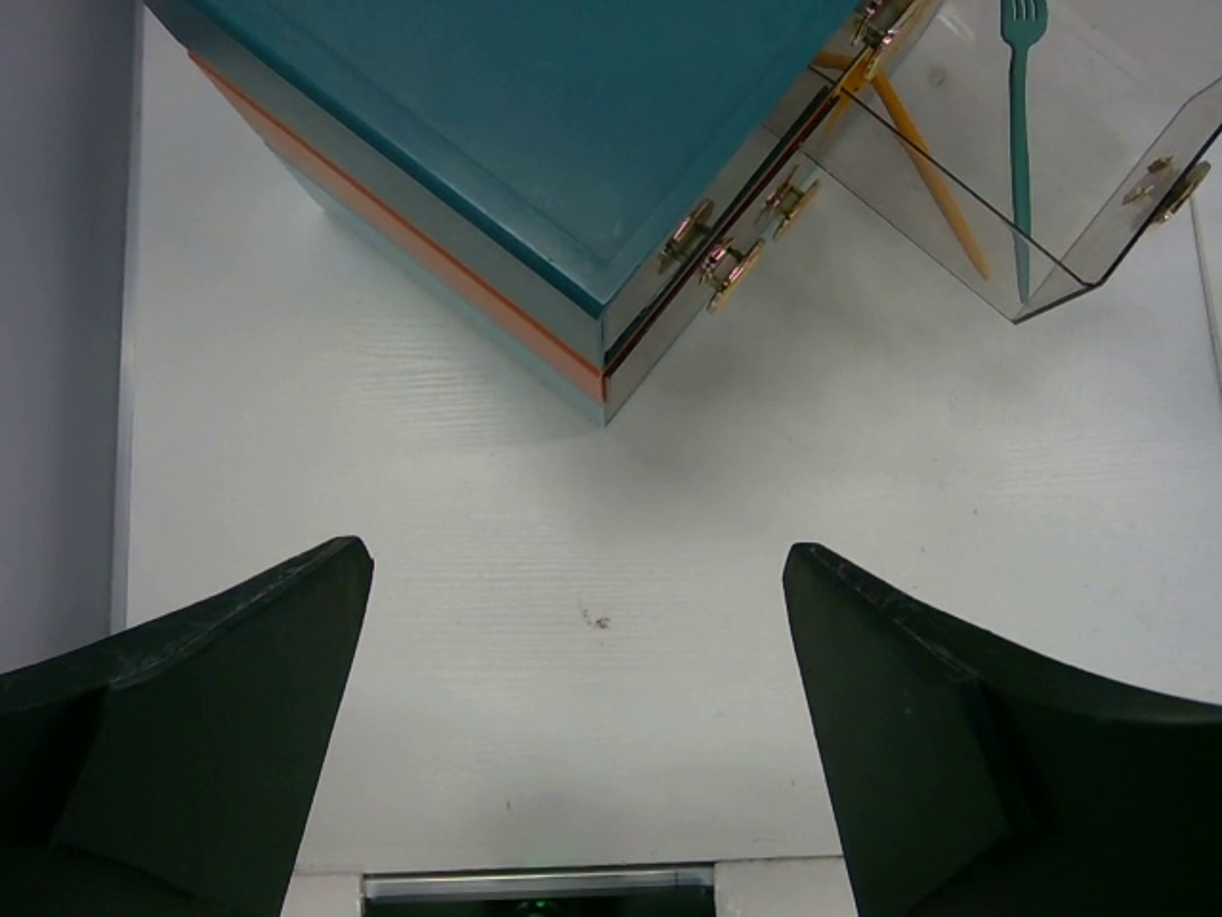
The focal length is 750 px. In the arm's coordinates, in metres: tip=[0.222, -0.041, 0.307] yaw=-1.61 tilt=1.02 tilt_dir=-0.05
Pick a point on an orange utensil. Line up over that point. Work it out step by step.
Orange utensil: pixel (921, 163)
Going straight down, the gripper lands at: (589, 570)
Gap right in the picture ≈ 0.143 m
Gap up in the picture ≈ 0.174 m
Picture right, in the arm's axes = (cos(yaw), sin(yaw)) = (cos(-1.61), sin(-1.61)) = (-0.039, -0.999)
Picture up, in the arm's axes = (-sin(yaw), cos(yaw)) = (0.999, -0.039)
Move = gap right · picture right + gap up · picture up = 0.143 · (-0.039, -0.999) + 0.174 · (0.999, -0.039) = (0.168, -0.150) m
New position = tip + move = (0.222, -0.041) + (0.168, -0.150) = (0.390, -0.191) m
Distance to move = √(0.168² + (-0.150)²) = 0.225 m
Lined up before moving (within 0.02 m)? 0.225 ≥ 0.02, so no
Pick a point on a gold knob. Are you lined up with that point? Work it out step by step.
Gold knob: pixel (1184, 191)
Going straight down, the gripper lands at: (589, 570)
Gap right in the picture ≈ 0.266 m
Gap up in the picture ≈ 0.168 m
Picture right, in the arm's axes = (cos(yaw), sin(yaw)) = (cos(-1.61), sin(-1.61)) = (-0.039, -0.999)
Picture up, in the arm's axes = (-sin(yaw), cos(yaw)) = (0.999, -0.039)
Move = gap right · picture right + gap up · picture up = 0.266 · (-0.039, -0.999) + 0.168 · (0.999, -0.039) = (0.157, -0.272) m
New position = tip + move = (0.222, -0.041) + (0.157, -0.272) = (0.379, -0.313) m
Distance to move = √(0.157² + (-0.272)²) = 0.314 m
Lined up (within 0.02 m)? 0.314 ≥ 0.02, so no
